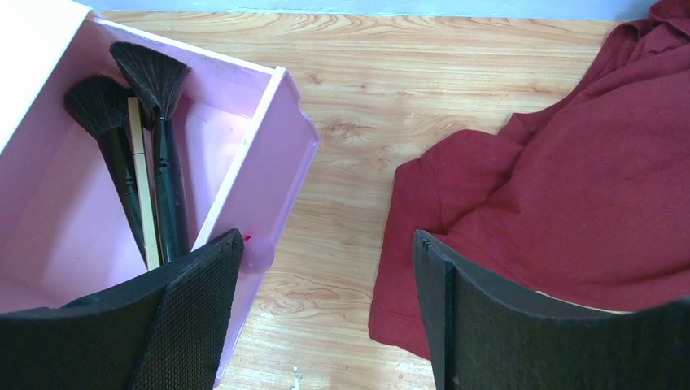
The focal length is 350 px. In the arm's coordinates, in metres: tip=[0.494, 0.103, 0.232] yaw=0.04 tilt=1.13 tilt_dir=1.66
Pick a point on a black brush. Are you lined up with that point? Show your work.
Black brush: at (154, 72)
Going straight down, the gripper lands at: (359, 266)
Offset right in the image ~ -0.088 m
Offset up in the image ~ 0.084 m
Image right, in the arm's axes = (cos(yaw), sin(yaw)) = (cos(0.04), sin(0.04)) = (0.999, 0.040)
Image up, in the arm's axes = (-sin(yaw), cos(yaw)) = (-0.040, 0.999)
Move = offset right * image right + offset up * image up = -0.088 * (0.999, 0.040) + 0.084 * (-0.040, 0.999) = (-0.091, 0.080) m
Goal = tip + move = (0.494, 0.103) + (-0.091, 0.080) = (0.403, 0.183) m
Length of the move = sqrt((-0.091)**2 + 0.080**2) = 0.121 m
Lined up (within 0.02 m)? 0.121 >= 0.02, so no
